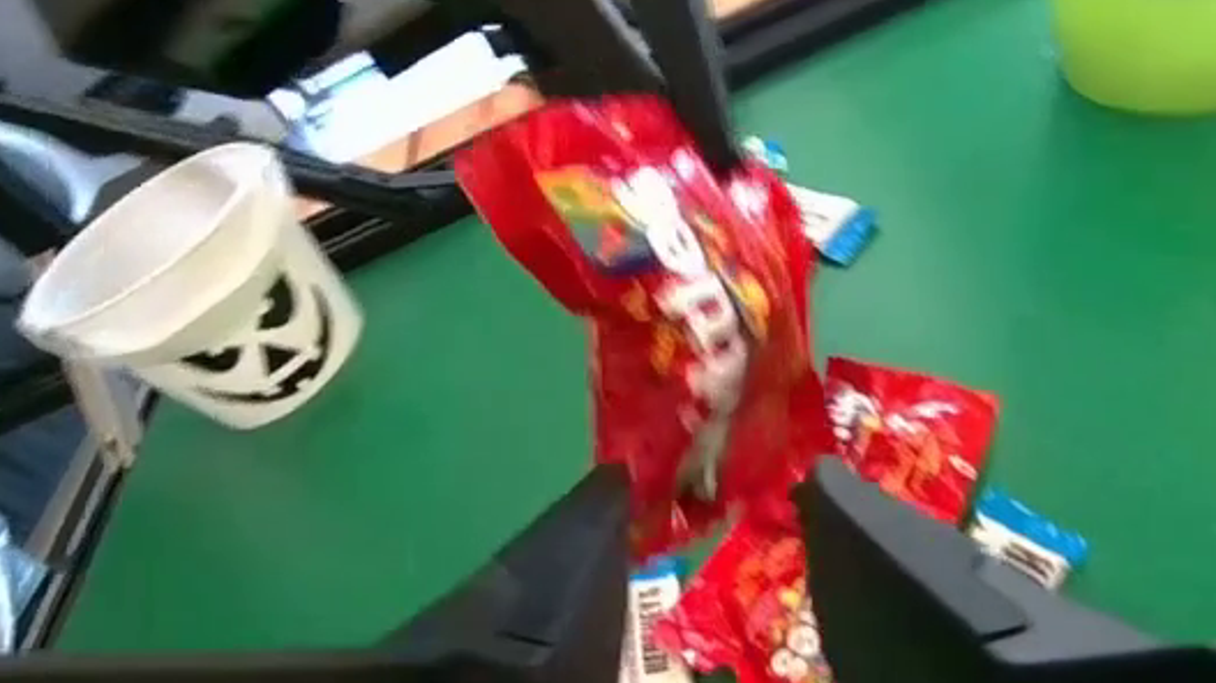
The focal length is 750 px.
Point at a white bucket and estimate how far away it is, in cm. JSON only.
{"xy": [194, 294], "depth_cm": 37.8}
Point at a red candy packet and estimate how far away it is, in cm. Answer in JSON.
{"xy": [663, 248], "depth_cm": 10.9}
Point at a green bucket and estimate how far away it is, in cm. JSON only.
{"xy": [1201, 28], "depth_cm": 29.7}
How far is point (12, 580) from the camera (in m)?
1.857
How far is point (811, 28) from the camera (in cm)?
47.9
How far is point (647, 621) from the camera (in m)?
0.266
